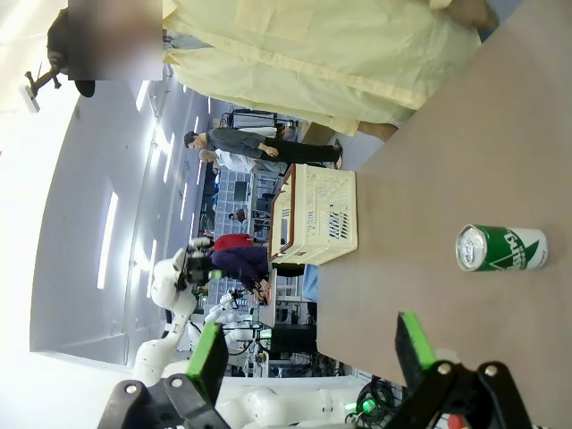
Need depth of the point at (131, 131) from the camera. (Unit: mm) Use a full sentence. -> The z-distance from the camera to the point at (131, 131) is 3401 millimetres.
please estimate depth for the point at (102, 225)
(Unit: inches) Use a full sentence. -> In this image, the depth of the point at (102, 225) is roughly 112.5 inches.
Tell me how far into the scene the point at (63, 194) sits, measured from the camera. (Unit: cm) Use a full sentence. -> Looking through the camera, the point at (63, 194) is about 203.4 centimetres away.
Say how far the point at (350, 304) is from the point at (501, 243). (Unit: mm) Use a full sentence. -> Measured point to point, the point at (350, 304) and the point at (501, 243) are 792 millimetres apart.
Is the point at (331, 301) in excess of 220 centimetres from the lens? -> No
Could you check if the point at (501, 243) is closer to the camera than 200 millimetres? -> No
